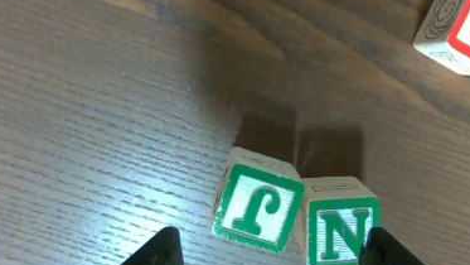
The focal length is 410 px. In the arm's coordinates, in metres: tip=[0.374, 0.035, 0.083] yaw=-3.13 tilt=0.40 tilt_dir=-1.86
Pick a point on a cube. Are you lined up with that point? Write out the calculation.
Cube: pixel (261, 189)
Spot straight below the gripper: (246, 183)
Error right in the image ~ 0.006 m
Error up in the image ~ -0.003 m
Image right, in the arm's axes = (cos(yaw), sin(yaw)) = (cos(-3.13), sin(-3.13)) = (-1.000, -0.012)
Image up, in the arm's axes = (-sin(yaw), cos(yaw)) = (0.012, -1.000)
Move = error right * image right + error up * image up = 0.006 * (-1.000, -0.012) + (-0.003) * (0.012, -1.000) = (-0.006, 0.003) m
New position = tip + move = (0.374, 0.035) + (-0.006, 0.003) = (0.368, 0.038) m
Distance to move = sqrt((-0.006)**2 + 0.003**2) = 0.007 m
Lined up (within 0.02 m)? 0.007 < 0.02, so yes
